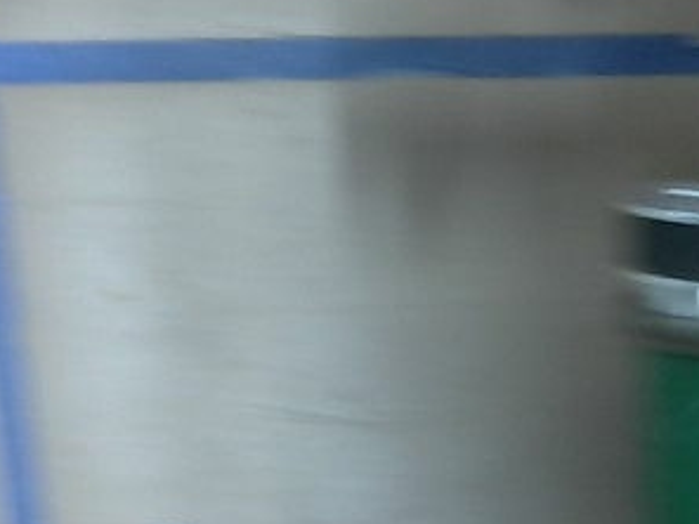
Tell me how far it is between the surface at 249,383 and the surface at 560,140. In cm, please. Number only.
10.0

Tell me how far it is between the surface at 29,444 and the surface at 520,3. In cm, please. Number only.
16.9

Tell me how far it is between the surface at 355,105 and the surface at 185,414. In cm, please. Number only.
9.2

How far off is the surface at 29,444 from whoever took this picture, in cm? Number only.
29.6

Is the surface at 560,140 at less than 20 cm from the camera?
No

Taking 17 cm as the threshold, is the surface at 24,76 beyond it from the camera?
Yes

